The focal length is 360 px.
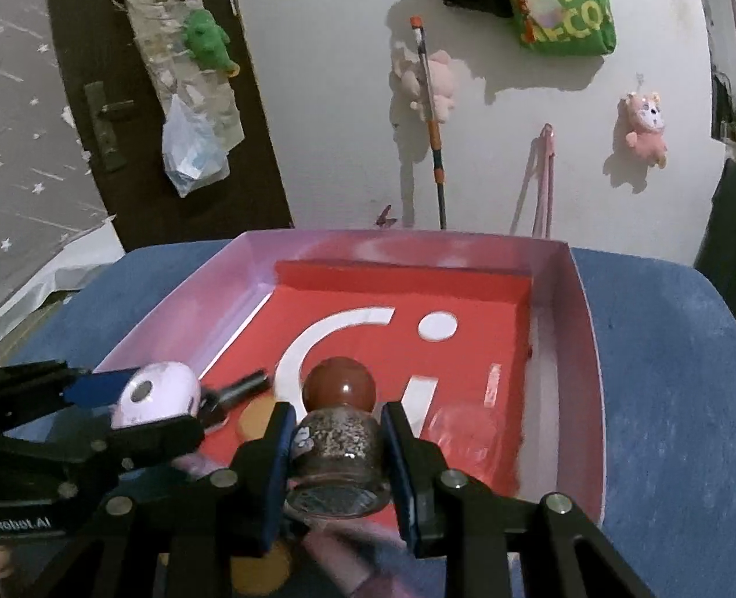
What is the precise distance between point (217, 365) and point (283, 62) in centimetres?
128.9

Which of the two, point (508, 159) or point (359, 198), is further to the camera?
point (359, 198)

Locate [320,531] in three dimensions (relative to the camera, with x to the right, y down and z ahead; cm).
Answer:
(-2.3, 12.0, 15.5)

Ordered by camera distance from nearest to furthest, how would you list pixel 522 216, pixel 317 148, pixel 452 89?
pixel 452 89 < pixel 522 216 < pixel 317 148

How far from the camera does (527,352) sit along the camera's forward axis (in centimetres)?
24.9

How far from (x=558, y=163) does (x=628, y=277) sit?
0.94 meters

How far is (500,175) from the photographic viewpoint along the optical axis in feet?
3.79

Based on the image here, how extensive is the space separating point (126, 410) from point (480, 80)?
1.25m

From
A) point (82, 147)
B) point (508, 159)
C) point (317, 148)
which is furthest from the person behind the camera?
point (317, 148)

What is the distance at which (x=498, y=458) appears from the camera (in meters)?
0.19

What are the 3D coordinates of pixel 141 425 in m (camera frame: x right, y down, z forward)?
(-0.085, 0.047, 0.108)

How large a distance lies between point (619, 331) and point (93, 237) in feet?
3.08

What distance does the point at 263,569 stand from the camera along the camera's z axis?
0.14 m

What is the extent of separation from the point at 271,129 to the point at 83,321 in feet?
3.85

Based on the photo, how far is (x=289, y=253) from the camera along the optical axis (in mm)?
353

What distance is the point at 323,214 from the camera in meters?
1.51

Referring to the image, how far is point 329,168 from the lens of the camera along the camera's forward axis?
53.56 inches

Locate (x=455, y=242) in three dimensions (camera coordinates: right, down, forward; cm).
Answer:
(7.3, -4.7, 28.8)

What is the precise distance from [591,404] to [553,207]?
1.22 metres

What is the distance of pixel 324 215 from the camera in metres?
1.51

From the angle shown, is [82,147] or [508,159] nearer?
[82,147]

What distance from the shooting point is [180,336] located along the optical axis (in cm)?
28.4
